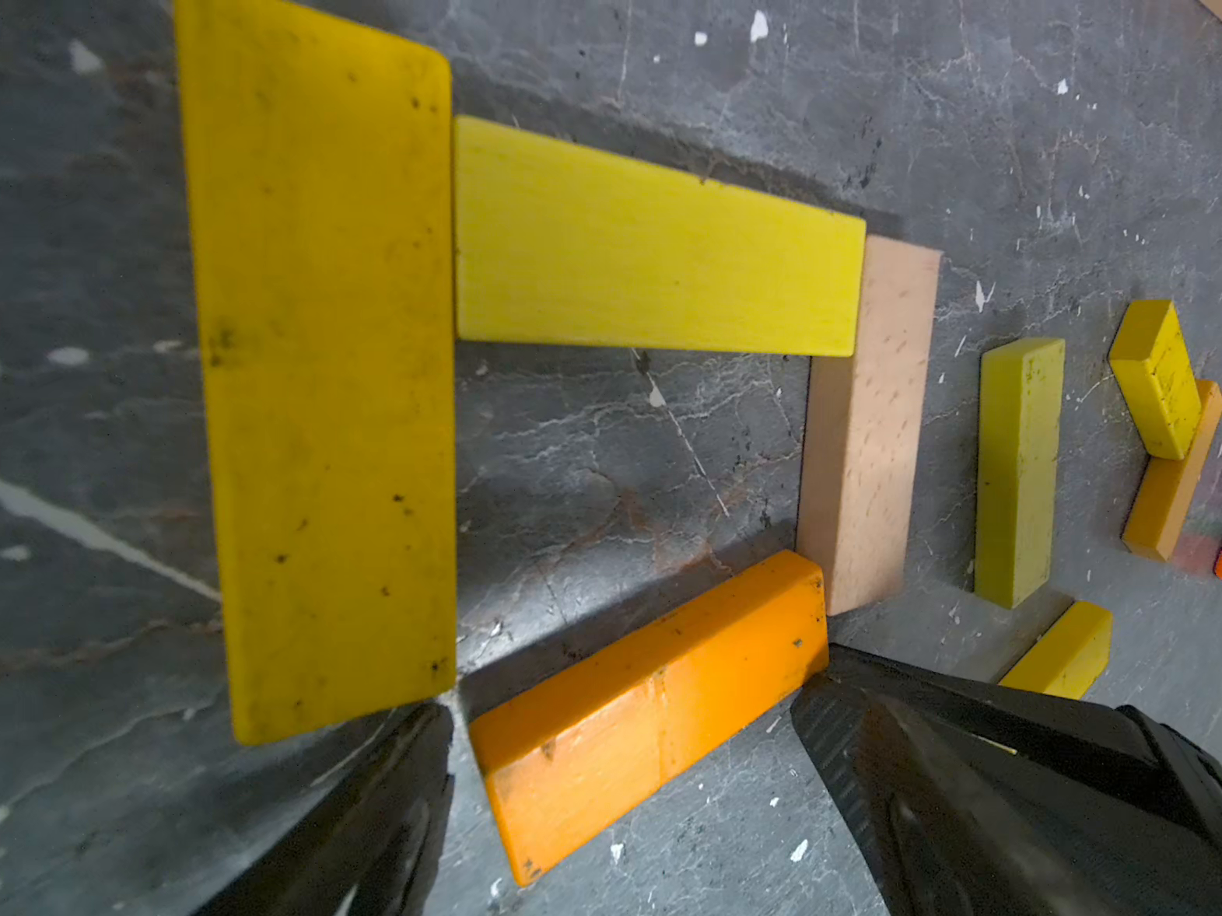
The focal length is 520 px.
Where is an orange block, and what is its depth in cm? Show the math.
Location: (611, 727)
Edges: (492, 809), (821, 571)
Apparent span = sqrt((821 - 492)^2 + (809 - 571)^2) = 406 px
Real span ≈ 8.4 cm
Depth = focal length * real span / apparent span = 520 * 8.4 / 406 = 10.8 cm
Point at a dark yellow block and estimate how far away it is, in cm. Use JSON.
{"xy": [1166, 494], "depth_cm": 27.0}
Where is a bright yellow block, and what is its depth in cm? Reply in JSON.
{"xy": [1150, 358], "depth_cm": 22.0}
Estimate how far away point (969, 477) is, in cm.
18.6
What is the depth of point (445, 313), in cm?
7.5
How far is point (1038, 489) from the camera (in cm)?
18.5
